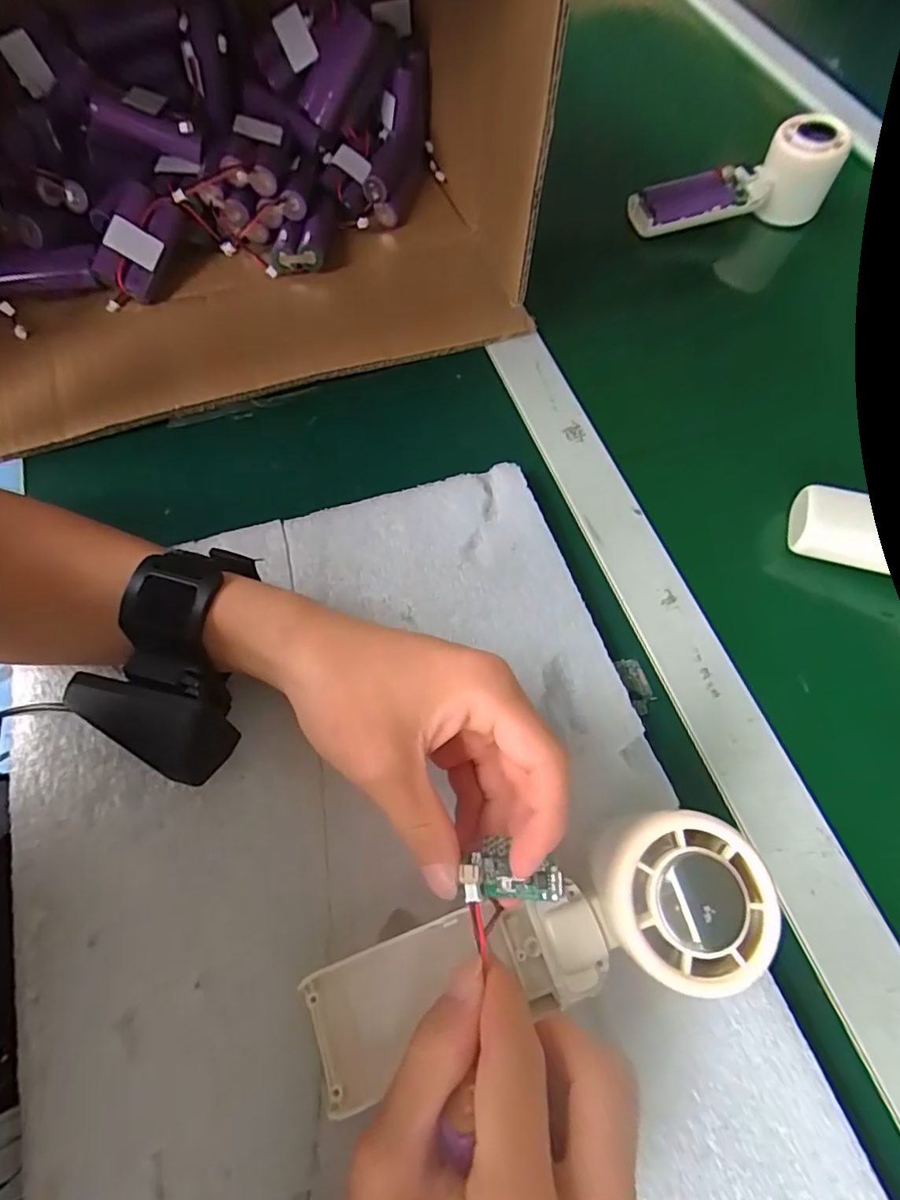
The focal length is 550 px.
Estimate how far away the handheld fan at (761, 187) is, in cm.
43.9
